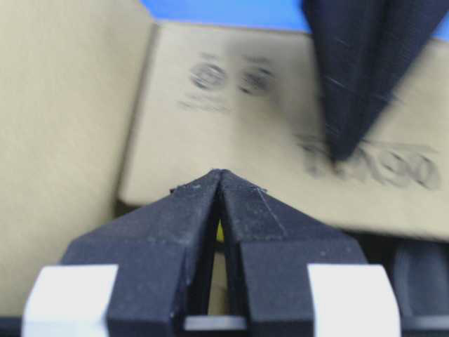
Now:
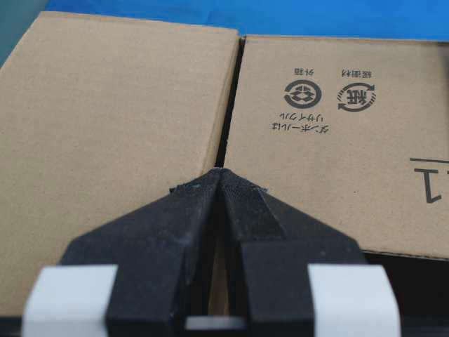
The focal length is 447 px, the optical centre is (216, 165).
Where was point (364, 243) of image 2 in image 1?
hidden
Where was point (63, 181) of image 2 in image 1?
out of view
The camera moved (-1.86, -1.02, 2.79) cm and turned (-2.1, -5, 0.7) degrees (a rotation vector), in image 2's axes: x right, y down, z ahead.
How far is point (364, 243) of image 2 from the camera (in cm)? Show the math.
In image 1: hidden, so can't triangulate
Depth ≈ 14.7 cm
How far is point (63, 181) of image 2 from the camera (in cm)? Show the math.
In image 1: out of view, so can't triangulate
Depth ≈ 15.7 cm
